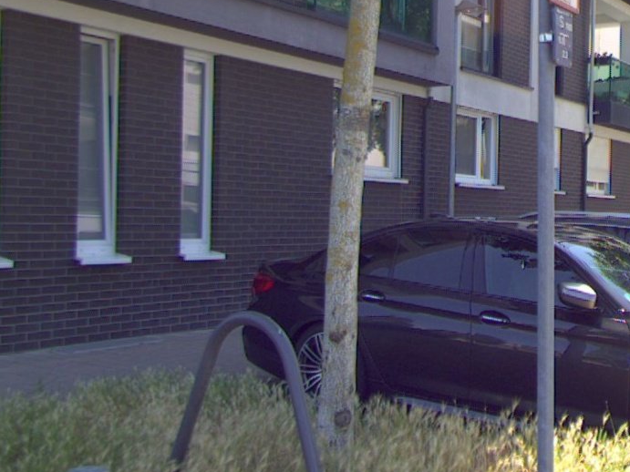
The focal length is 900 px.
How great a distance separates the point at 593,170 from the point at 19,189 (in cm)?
1310

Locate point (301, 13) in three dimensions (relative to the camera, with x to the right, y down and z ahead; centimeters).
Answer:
(-12, -254, 1097)

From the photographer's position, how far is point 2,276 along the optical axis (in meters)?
9.08

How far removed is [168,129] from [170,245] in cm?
121

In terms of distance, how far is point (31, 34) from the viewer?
30.1ft

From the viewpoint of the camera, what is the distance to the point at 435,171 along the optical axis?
46.8 ft

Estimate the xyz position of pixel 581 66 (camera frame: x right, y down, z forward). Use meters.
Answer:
(5.50, -3.42, 18.05)

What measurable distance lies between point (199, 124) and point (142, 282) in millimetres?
1918

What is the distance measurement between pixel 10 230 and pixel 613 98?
12.7 meters

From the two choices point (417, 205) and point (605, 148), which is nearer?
point (417, 205)

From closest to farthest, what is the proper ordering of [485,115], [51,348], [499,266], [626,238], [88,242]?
1. [626,238]
2. [499,266]
3. [51,348]
4. [88,242]
5. [485,115]

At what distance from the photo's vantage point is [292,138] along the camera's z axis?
1182cm

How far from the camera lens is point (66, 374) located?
773cm

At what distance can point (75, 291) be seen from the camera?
31.4 ft

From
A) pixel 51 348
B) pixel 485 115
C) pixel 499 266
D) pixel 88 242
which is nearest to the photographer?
pixel 499 266

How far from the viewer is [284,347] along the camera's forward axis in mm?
6728

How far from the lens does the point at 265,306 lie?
4054 mm

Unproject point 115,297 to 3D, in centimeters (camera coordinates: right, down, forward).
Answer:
(-194, 60, 996)

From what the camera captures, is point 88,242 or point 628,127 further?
point 628,127

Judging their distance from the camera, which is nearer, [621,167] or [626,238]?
[626,238]

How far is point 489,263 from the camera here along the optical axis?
7441 millimetres

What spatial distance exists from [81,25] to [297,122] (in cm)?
303

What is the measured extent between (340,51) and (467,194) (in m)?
10.9
